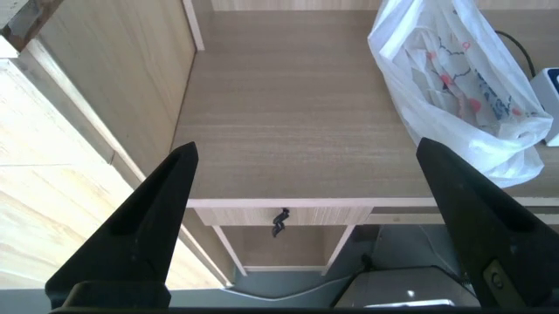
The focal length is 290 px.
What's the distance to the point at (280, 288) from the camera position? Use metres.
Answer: 0.988
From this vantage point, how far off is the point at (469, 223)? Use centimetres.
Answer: 9.2
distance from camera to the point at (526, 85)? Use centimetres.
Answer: 40.2
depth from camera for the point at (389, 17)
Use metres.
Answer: 0.485
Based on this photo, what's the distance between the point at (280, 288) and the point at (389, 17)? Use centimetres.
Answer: 86.3
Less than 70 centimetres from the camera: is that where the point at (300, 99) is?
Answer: yes
